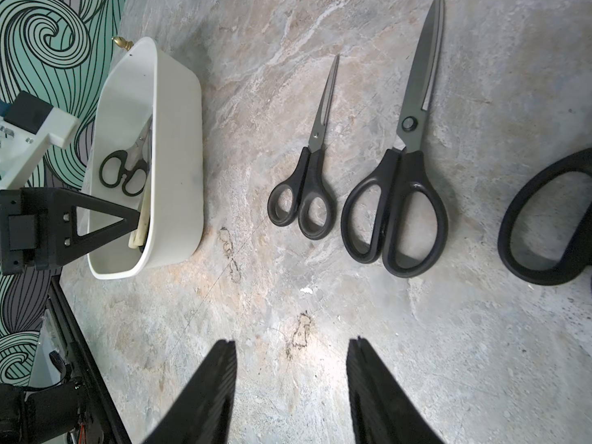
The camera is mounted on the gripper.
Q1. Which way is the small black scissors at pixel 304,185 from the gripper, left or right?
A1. right

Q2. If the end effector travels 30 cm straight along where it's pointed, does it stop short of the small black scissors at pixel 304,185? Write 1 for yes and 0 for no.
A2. 0

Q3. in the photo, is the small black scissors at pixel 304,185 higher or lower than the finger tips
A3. higher

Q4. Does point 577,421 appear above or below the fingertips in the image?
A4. below

